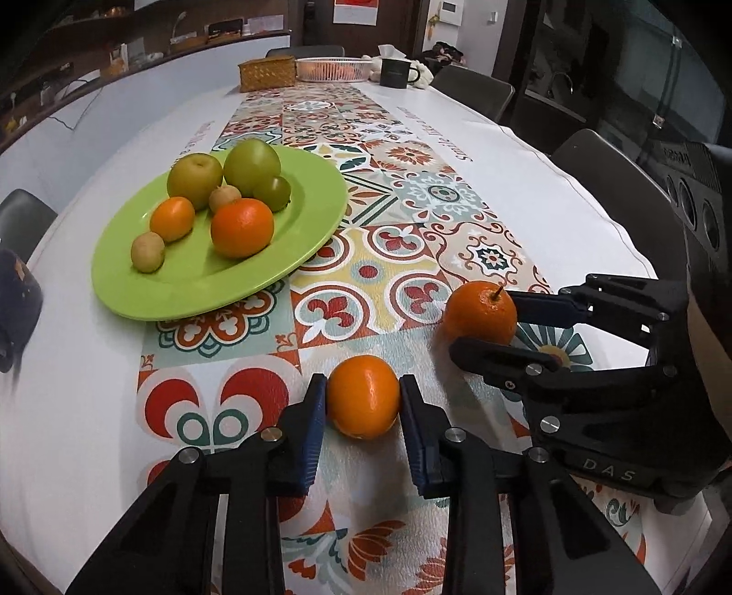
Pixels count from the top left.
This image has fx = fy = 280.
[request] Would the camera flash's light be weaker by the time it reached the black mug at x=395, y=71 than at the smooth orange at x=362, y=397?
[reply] yes
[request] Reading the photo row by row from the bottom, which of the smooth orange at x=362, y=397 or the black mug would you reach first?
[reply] the smooth orange
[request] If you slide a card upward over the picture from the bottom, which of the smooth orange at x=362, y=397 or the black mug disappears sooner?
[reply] the smooth orange
